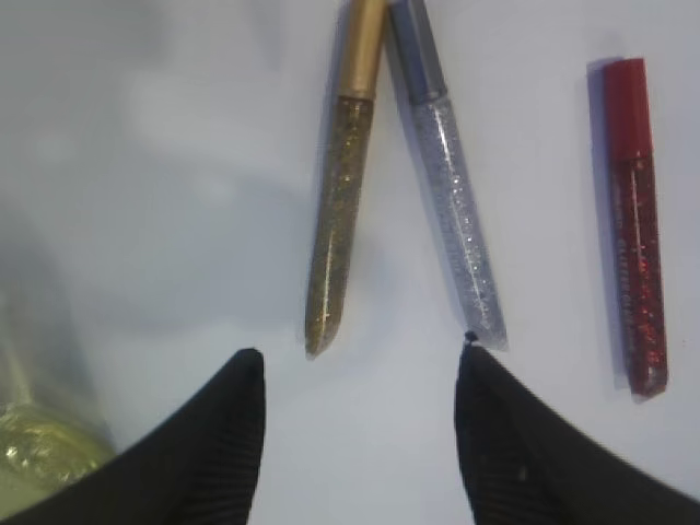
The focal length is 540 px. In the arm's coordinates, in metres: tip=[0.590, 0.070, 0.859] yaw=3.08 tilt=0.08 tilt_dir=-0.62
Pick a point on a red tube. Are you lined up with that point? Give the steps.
Red tube: pixel (626, 76)
Spot straight below the gripper: (374, 253)
Error right in the image ≈ 0.081 m
Error up in the image ≈ 0.064 m
Image right, in the arm's axes = (cos(yaw), sin(yaw)) = (cos(3.08), sin(3.08)) = (-0.998, 0.062)
Image up, in the arm's axes = (-sin(yaw), cos(yaw)) = (-0.062, -0.998)
Move = error right * image right + error up * image up = 0.081 * (-0.998, 0.062) + 0.064 * (-0.062, -0.998) = (-0.085, -0.059) m
New position = tip + move = (0.590, 0.070) + (-0.085, -0.059) = (0.505, 0.011) m
Distance to move = sqrt((-0.085)^2 + (-0.059)^2) = 0.103 m
Lined up (within 0.02 m)? 0.103 >= 0.02, so no
